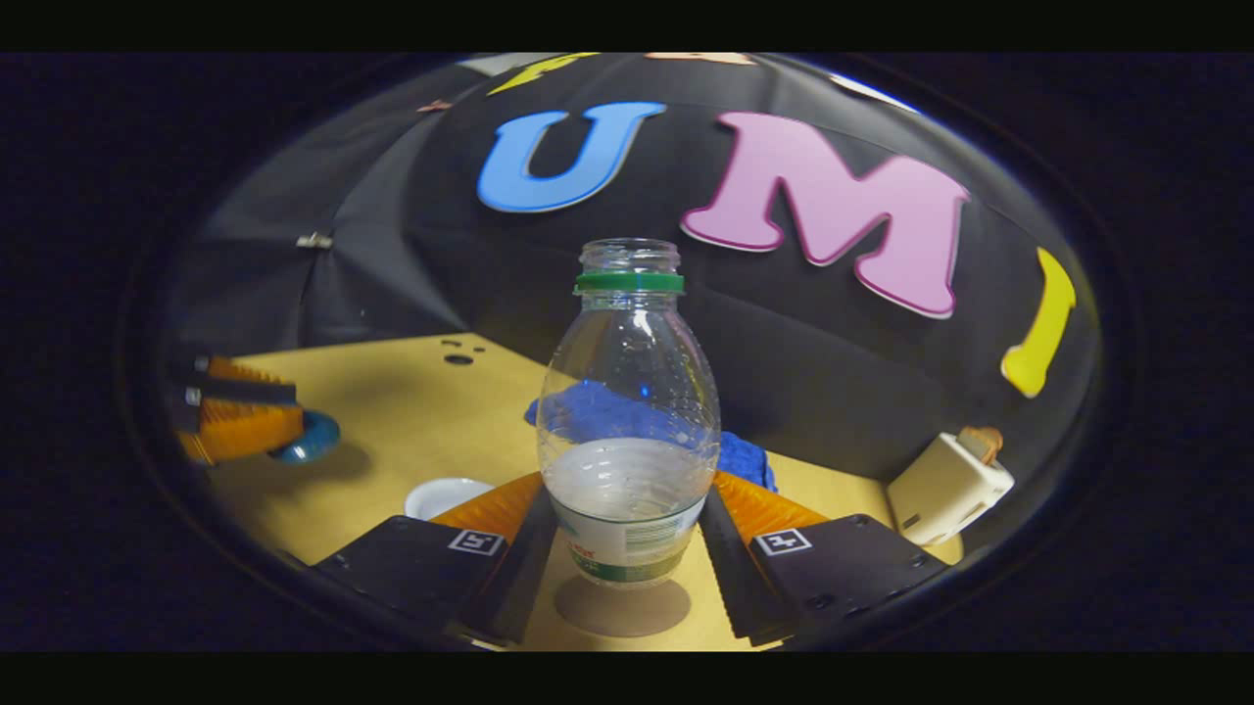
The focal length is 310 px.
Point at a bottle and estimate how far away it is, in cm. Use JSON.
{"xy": [629, 432], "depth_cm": 8.9}
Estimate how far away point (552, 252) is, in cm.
45.4
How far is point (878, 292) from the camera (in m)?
0.312
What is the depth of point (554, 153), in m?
0.379
